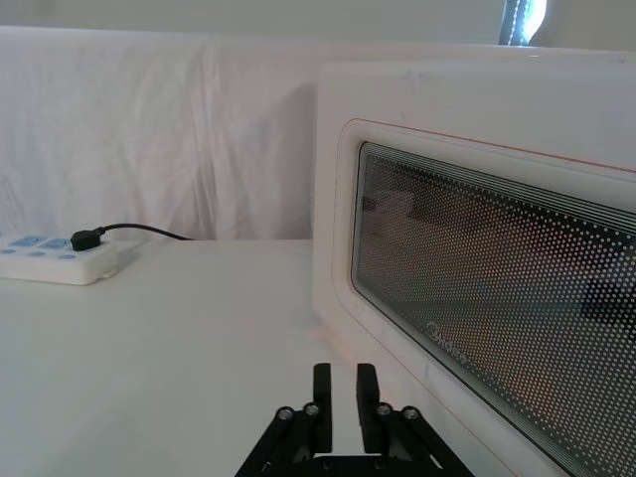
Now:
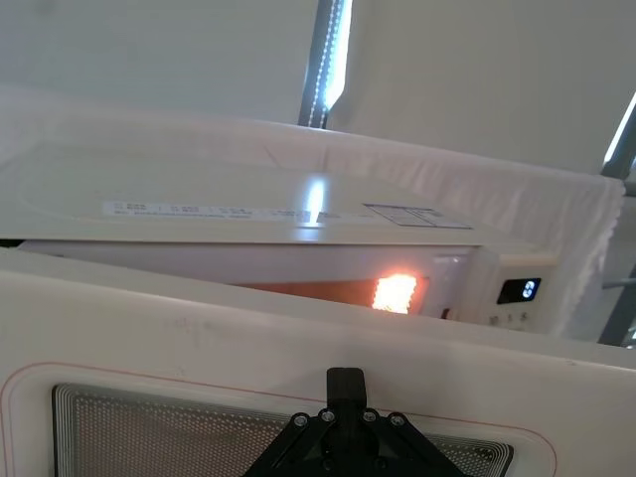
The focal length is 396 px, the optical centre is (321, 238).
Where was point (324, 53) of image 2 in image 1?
out of view
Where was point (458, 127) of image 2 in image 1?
out of view
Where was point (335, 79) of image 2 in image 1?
[535, 9]
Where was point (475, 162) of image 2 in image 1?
out of view
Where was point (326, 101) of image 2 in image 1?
[524, 30]
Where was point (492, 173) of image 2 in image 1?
out of view
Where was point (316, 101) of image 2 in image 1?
[514, 30]
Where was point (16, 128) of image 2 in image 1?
[301, 65]
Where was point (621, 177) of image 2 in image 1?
out of view
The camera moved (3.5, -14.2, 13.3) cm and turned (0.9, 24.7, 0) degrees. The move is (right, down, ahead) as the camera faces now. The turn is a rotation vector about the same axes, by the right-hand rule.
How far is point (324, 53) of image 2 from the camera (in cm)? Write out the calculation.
Same point in image 1: out of view, so can't triangulate
Depth ~ 76.5 cm
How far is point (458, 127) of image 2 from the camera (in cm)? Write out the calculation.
Same point in image 1: out of view, so can't triangulate
Depth ~ 97.8 cm
